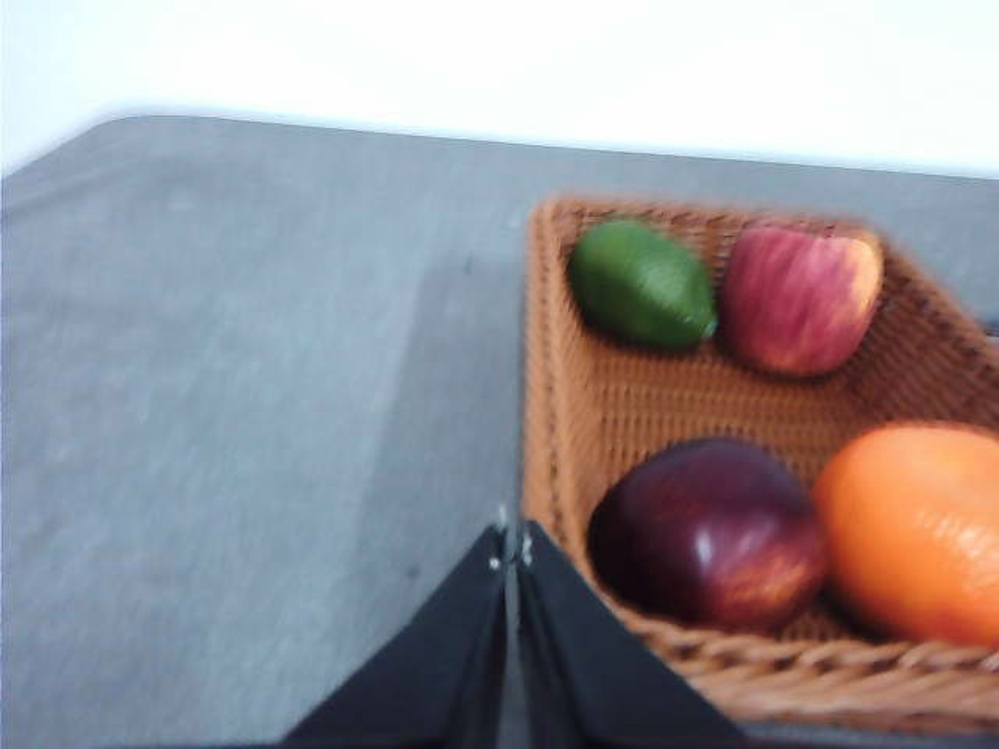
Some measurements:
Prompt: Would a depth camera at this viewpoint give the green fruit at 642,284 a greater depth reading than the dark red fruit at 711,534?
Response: yes

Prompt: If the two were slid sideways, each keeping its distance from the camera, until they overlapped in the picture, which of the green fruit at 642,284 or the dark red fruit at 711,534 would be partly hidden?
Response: the green fruit

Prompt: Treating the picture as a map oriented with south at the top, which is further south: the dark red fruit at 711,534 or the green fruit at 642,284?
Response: the green fruit

